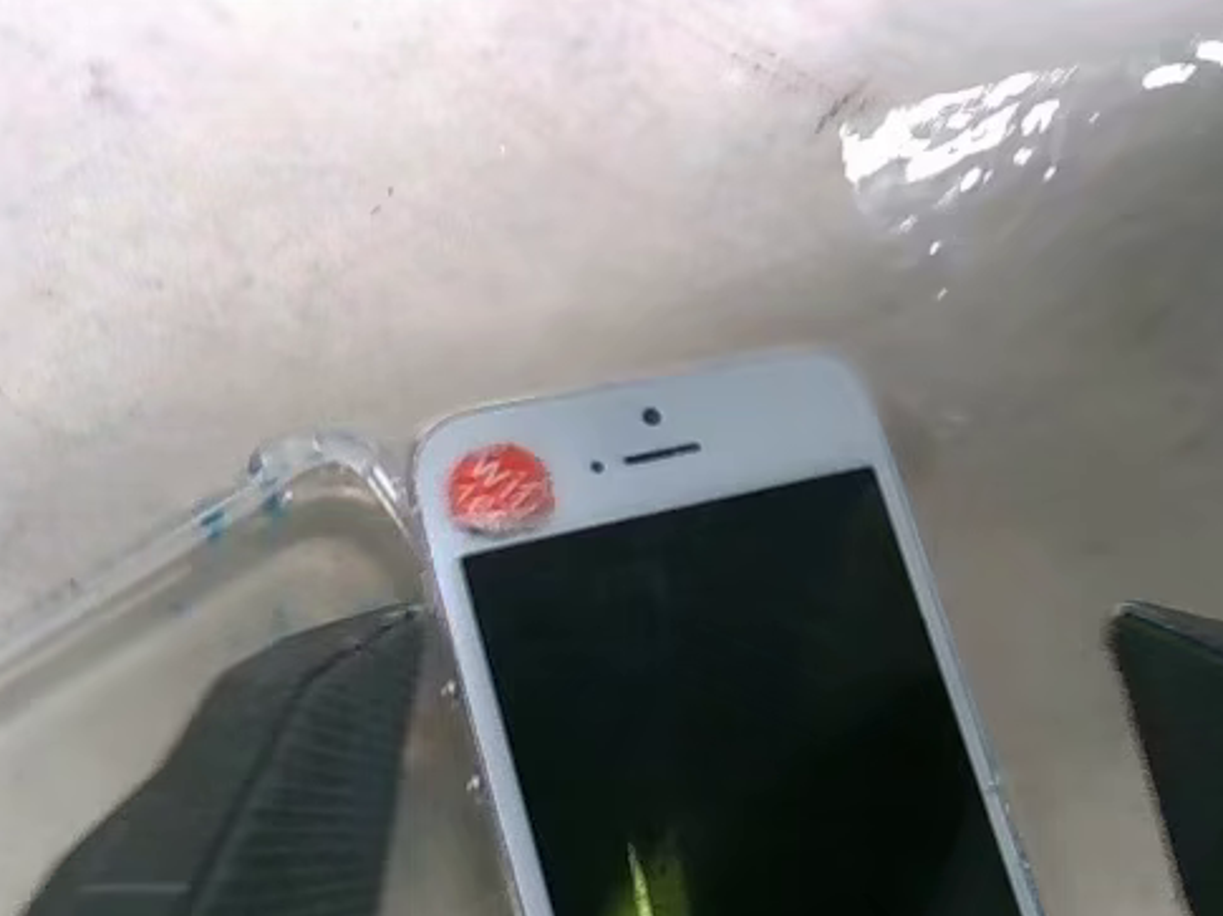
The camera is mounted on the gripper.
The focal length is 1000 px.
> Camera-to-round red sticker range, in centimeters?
10.9
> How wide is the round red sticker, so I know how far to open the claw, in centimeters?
1.1
